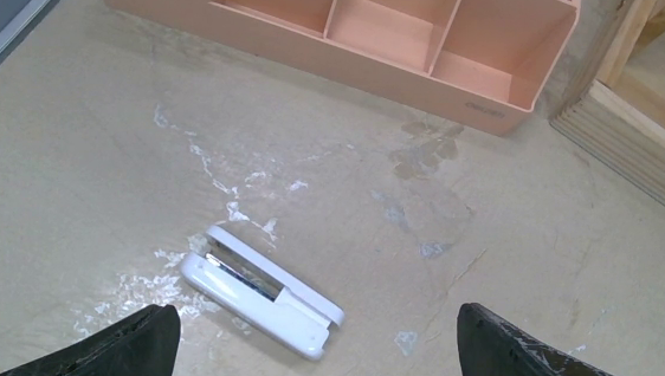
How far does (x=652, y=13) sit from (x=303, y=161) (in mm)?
309

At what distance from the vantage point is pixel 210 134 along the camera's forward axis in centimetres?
36.8

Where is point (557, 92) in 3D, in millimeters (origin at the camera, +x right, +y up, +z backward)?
(193, 81, -439)

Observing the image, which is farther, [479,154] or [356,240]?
[479,154]

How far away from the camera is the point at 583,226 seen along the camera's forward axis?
15.82 inches

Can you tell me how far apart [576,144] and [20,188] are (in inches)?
16.49

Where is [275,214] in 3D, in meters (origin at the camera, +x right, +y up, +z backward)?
(-0.040, -0.019, -0.357)

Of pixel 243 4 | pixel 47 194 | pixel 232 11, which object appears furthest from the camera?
pixel 243 4

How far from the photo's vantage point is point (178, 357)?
0.313m

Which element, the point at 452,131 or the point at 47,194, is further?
the point at 452,131

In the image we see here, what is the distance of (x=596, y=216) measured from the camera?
1.335ft

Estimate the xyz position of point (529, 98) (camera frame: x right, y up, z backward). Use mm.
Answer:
(149, 67, -386)

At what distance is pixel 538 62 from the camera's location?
1.280ft

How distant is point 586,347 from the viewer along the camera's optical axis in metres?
0.368

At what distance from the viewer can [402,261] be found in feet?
1.191

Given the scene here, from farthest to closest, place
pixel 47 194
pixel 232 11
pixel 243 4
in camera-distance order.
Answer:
1. pixel 243 4
2. pixel 232 11
3. pixel 47 194

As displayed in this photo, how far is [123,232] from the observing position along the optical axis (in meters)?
0.334

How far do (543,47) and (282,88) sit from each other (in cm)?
19.9

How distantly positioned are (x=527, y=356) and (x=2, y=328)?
31.7cm

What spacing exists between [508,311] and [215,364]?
21.1 centimetres

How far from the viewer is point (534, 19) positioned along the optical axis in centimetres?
37.3

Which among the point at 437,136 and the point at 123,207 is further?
the point at 437,136

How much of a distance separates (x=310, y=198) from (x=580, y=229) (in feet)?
0.716
